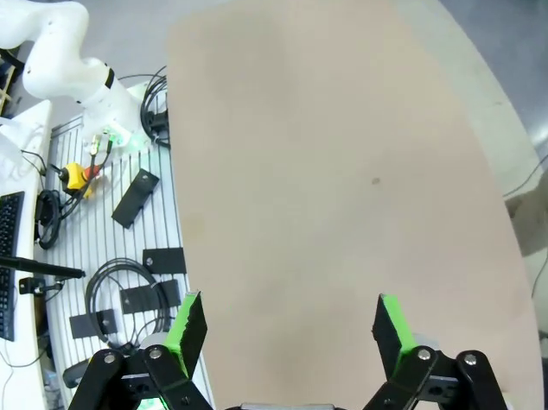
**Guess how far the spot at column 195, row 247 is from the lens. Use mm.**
527 mm

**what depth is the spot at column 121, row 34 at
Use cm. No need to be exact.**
202 cm

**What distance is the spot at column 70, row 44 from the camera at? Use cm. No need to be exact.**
47 cm

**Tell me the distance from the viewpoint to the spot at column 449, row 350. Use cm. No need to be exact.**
42 cm

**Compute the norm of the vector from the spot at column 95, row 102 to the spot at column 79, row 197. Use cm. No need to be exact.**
26 cm

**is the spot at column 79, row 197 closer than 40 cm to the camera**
no

